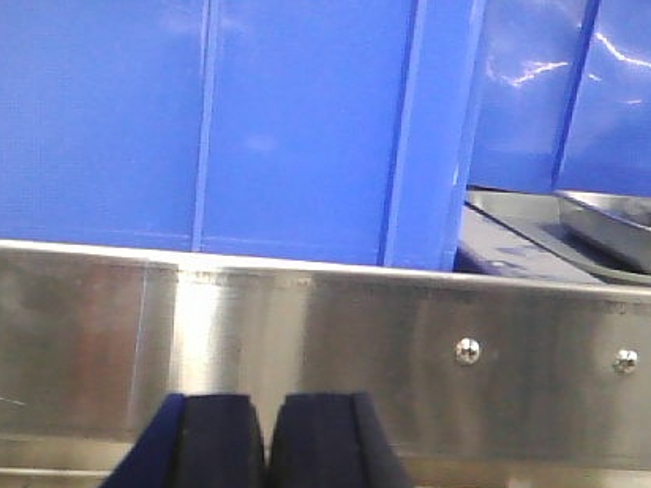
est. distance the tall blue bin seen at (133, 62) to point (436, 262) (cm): 13
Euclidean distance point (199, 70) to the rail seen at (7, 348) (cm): 12
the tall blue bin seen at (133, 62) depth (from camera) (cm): 27
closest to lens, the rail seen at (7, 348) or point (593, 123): rail seen at (7, 348)
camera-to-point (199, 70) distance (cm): 27
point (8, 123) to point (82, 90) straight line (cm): 3
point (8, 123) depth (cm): 26
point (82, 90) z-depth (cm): 26
